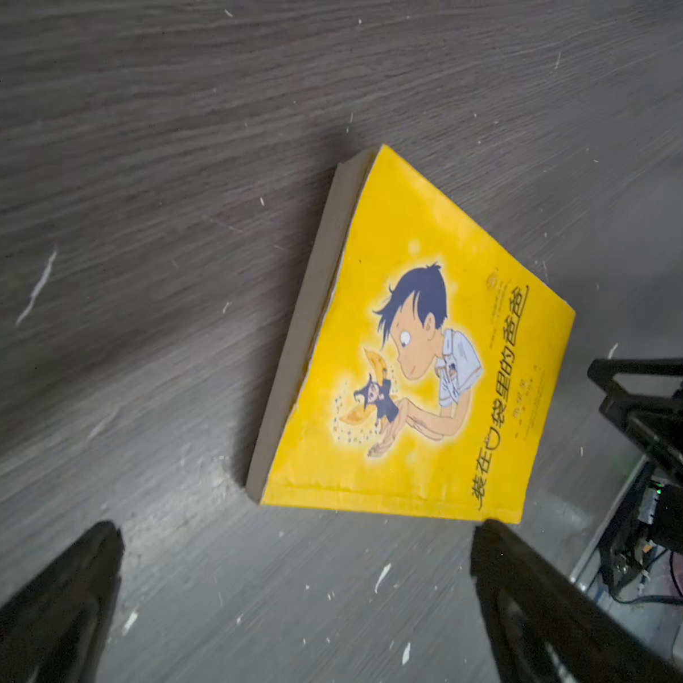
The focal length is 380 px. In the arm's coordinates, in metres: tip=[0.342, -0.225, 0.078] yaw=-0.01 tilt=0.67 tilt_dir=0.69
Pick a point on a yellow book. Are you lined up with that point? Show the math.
Yellow book: pixel (403, 420)
Going straight down, the gripper lands at: (203, 457)
Offset right in the picture ≈ 0.095 m
Offset up in the picture ≈ 0.003 m
Picture right, in the arm's axes = (cos(yaw), sin(yaw)) = (cos(-0.01), sin(-0.01)) = (1.000, -0.010)
Picture up, in the arm's axes = (-sin(yaw), cos(yaw)) = (0.010, 1.000)
Move = offset right × picture right + offset up × picture up = 0.095 × (1.000, -0.010) + 0.003 × (0.010, 1.000) = (0.095, 0.002) m
New position = tip + move = (0.342, -0.225) + (0.095, 0.002) = (0.437, -0.223) m
Distance to move = √(0.095² + 0.002²) = 0.095 m
Lined up (within 0.02 m)? 0.095 ≥ 0.02, so no
